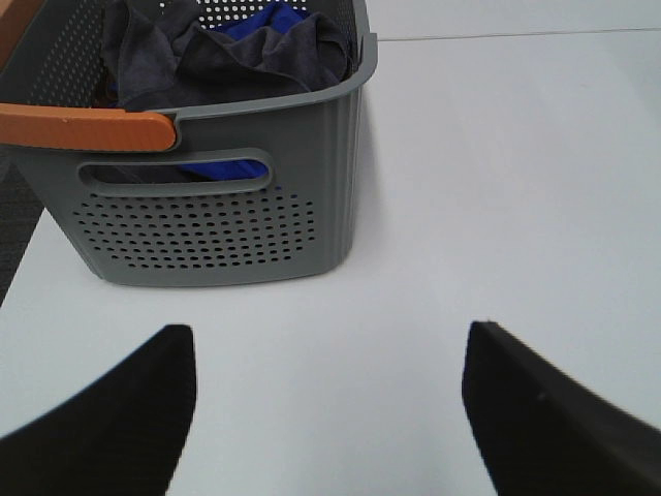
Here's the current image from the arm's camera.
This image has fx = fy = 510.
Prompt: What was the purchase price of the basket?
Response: The price of the basket cannot be determined from the photo.

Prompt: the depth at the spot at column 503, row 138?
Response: 56.2 cm

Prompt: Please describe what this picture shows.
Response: The picture shows a grey plastic basket with an orange handle, holding dark grey and blue fabric items, on a plain white surface, with two dark gripper fingers visible at the bottom edge.

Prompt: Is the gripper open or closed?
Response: The gripper is open.

